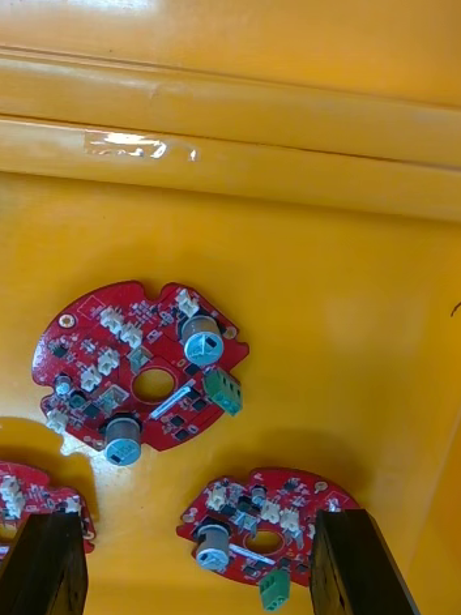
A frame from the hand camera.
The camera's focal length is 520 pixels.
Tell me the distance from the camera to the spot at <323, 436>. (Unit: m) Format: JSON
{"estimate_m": 0.259}

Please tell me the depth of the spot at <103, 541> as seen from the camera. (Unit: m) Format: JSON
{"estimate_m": 0.275}

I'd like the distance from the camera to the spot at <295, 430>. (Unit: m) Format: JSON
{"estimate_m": 0.256}

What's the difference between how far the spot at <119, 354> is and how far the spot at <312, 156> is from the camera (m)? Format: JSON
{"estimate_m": 0.075}

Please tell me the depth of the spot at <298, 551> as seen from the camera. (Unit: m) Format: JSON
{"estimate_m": 0.273}

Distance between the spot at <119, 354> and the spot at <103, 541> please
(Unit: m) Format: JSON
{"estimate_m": 0.120}

